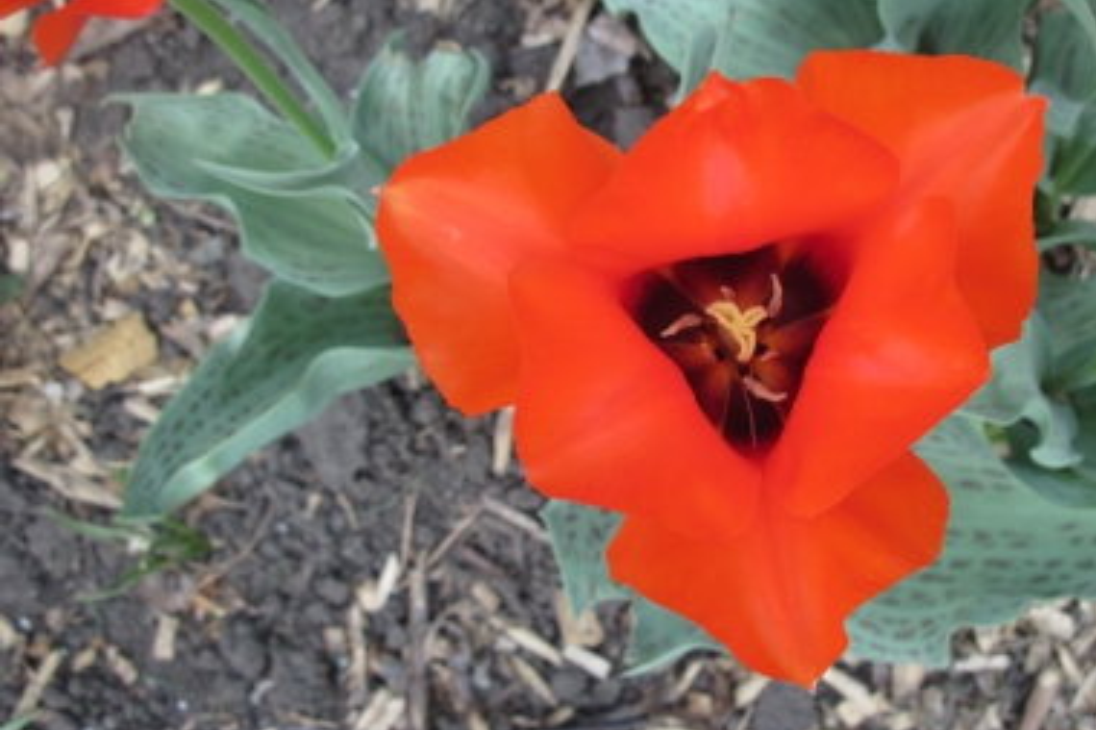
(1) How long is the wood chip at (113, 353), as best you can tell (centimetres)? Format: JSON
Solution: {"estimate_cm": 2.5}
(2) Give me the width of the wood chip at (113, 353), please. Give it in centimetres. Format: JSON
Solution: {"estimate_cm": 1.4}
(3) How wide must the gripper open to fit around the tulip center at (739, 333) (centimetres)? Format: JSON
Solution: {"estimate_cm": 3.2}
(4) how far the tulip center at (739, 333) from the green leaf at (263, 388)
Give it in centimetres. Format: JSON
Solution: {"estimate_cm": 14.7}
(5) Which is farther from the spot the photo was taken from, the green leaf at (263, 388) or the tulip center at (739, 333)? Format: JSON
Solution: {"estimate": "green leaf"}
(6) If you measured straight from the red petal at (791, 569) to the wood chip at (113, 353) with a ruler, what would you get (centimetres)? Format: JSON
Solution: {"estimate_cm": 26.3}
